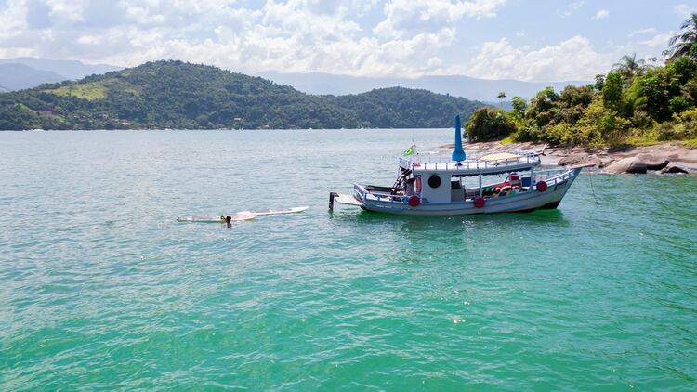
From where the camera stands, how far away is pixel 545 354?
15.2 m

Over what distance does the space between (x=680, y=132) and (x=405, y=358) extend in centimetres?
6071

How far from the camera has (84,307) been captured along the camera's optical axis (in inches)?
766

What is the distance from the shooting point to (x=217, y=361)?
15.1 m

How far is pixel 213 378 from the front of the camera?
1421 centimetres

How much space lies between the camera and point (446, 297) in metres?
20.0

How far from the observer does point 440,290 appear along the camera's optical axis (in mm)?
20891

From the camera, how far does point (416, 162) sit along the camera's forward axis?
120 feet

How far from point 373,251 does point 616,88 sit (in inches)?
2254

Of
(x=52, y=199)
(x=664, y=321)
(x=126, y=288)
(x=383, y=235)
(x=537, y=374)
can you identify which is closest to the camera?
(x=537, y=374)

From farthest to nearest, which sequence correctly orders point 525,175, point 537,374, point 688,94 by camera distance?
point 688,94 > point 525,175 > point 537,374

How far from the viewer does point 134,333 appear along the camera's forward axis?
56.1 ft

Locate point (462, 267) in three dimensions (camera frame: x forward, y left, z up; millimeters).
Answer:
(23875, -5462, -3455)

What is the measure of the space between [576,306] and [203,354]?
13.6 meters

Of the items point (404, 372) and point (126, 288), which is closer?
point (404, 372)

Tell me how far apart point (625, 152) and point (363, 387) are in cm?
6077

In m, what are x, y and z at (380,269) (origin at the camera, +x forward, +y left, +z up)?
(23.78, -1.53, -3.53)

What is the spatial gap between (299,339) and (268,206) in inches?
1010

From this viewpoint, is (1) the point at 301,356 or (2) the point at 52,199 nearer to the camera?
(1) the point at 301,356

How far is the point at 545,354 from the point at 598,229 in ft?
61.8

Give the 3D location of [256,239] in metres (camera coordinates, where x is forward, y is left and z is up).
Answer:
(29.98, 5.52, -2.60)

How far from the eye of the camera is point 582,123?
72.9 meters
